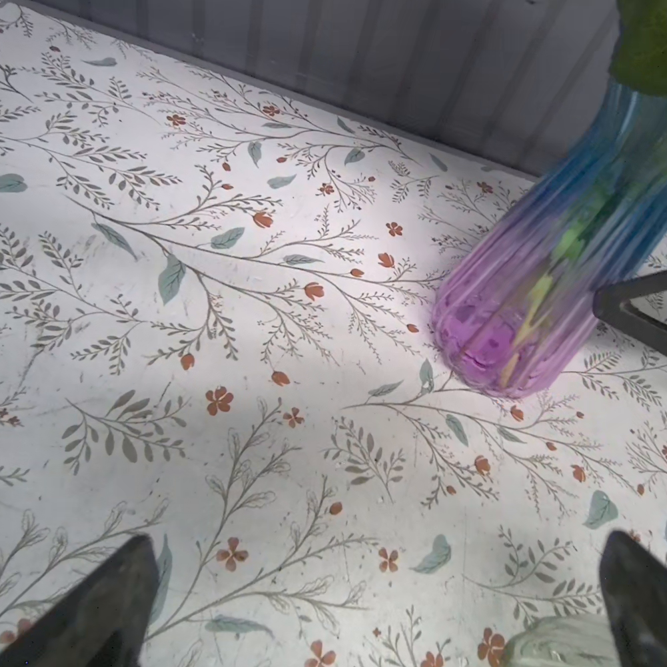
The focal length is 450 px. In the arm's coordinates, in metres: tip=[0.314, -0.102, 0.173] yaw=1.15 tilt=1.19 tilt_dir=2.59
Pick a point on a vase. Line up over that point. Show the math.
Vase: at (658, 150)
Where the gripper would land: (268, 644)
Gap right in the picture ~ 0.135 m
Gap up in the picture ~ 0.168 m
Picture right, in the arm's axes = (cos(yaw), sin(yaw)) = (cos(1.15), sin(1.15)) = (0.408, 0.913)
Picture up, in the arm's axes = (-sin(yaw), cos(yaw)) = (-0.913, 0.408)
Move = gap right * picture right + gap up * picture up = 0.135 * (0.408, 0.913) + 0.168 * (-0.913, 0.408) = (-0.098, 0.192) m
New position = tip + move = (0.314, -0.102) + (-0.098, 0.192) = (0.216, 0.090) m
Length of the move = sqrt((-0.098)**2 + 0.192**2) = 0.216 m
Lined up already (within 0.02 m)? 0.216 >= 0.02, so no
